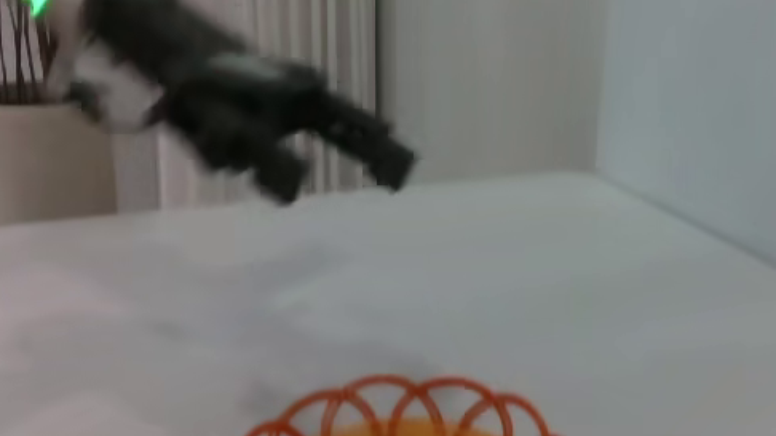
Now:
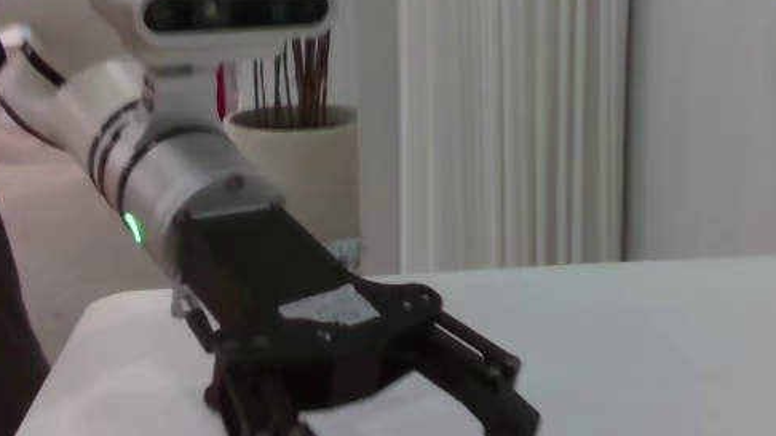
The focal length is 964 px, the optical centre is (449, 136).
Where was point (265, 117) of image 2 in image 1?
[6, 93]
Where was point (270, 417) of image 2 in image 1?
moved
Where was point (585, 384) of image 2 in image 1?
[334, 283]
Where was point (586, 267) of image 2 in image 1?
[338, 197]
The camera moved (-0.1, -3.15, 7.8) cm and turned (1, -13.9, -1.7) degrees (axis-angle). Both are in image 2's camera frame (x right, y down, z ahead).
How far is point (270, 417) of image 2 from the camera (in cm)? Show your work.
Match in image 1: it moved, so can't triangulate
Depth by eye ≈ 30.6 cm
